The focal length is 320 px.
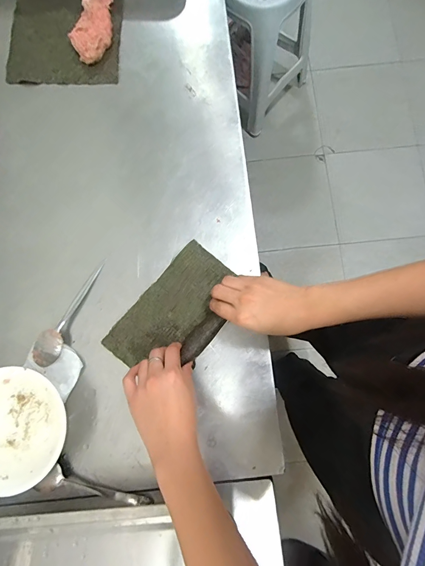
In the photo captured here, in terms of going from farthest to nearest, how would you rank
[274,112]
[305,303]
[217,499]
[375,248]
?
1. [274,112]
2. [375,248]
3. [305,303]
4. [217,499]

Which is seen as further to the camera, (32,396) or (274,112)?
(274,112)

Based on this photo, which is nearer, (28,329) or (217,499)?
(217,499)

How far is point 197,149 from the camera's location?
50.6 cm

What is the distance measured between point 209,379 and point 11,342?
0.281 metres

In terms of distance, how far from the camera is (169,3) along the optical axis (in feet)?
1.839

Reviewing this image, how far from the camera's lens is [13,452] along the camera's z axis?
16.08 inches

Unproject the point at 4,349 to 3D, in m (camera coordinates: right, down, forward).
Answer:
(-0.286, 0.092, 0.447)

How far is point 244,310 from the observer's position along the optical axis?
0.377m

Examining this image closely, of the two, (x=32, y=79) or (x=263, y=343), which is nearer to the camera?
(x=263, y=343)

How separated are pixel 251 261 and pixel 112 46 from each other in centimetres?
41.3

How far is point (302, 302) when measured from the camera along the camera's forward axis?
14.48 inches

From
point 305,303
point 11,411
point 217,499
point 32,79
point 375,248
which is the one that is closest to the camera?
point 217,499

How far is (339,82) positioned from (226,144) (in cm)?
112.4

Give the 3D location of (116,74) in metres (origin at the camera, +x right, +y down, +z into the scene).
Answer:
(-0.153, -0.332, 0.522)

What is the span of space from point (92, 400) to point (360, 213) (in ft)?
4.143

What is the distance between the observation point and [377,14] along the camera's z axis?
145.8 cm

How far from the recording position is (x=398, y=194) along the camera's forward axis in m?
1.332

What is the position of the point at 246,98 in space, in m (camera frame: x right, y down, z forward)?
(0.127, -0.697, 1.228)

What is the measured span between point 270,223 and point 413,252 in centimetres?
56.2

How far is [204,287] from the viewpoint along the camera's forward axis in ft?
1.515

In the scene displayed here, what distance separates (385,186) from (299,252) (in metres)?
0.475

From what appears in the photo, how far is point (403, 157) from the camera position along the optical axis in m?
1.339
